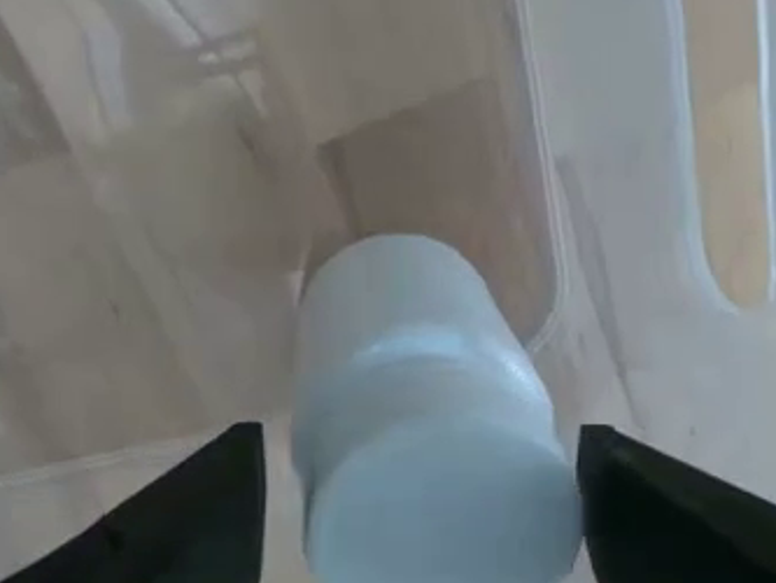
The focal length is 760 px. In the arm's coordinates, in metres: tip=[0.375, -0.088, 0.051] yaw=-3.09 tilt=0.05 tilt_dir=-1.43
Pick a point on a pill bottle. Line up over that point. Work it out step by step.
Pill bottle: pixel (432, 437)
Going straight down, the gripper lands at: (434, 453)
Gap right in the image ≈ -0.002 m
Gap up in the image ≈ 0.011 m
Image right, in the arm's axes = (cos(yaw), sin(yaw)) = (cos(-3.09), sin(-3.09)) = (-0.999, -0.052)
Image up, in the arm's axes = (-sin(yaw), cos(yaw)) = (0.052, -0.999)
Move = gap right * image right + gap up * image up = -0.002 * (-0.999, -0.052) + 0.011 * (0.052, -0.999) = (0.003, -0.011) m
Goal = tip + move = (0.375, -0.088) + (0.003, -0.011) = (0.378, -0.099) m
Distance to move = sqrt(0.003^2 + (-0.011)^2) = 0.011 m
Lined up already (within 0.02 m)? 0.011 < 0.02, so yes
